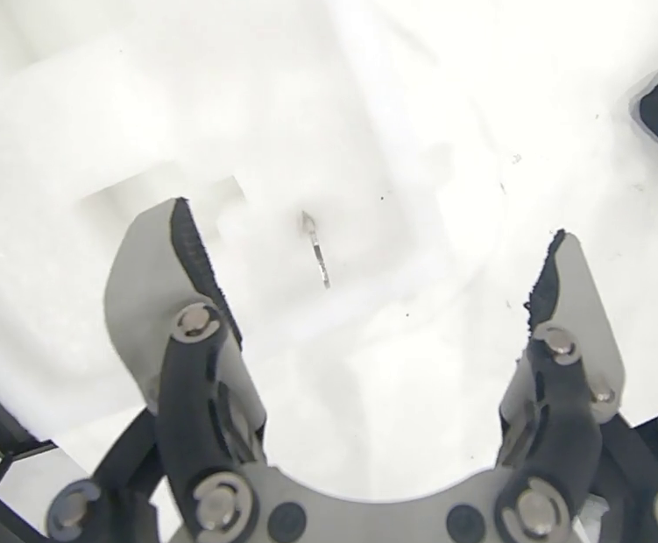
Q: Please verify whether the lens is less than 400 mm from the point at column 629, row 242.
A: Yes.
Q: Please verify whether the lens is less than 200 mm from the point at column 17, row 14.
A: Yes.
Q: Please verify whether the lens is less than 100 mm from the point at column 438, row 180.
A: No.
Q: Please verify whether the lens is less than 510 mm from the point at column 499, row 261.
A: Yes.
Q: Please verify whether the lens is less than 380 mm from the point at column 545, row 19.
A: Yes.
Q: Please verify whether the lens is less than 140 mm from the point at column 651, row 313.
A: No.
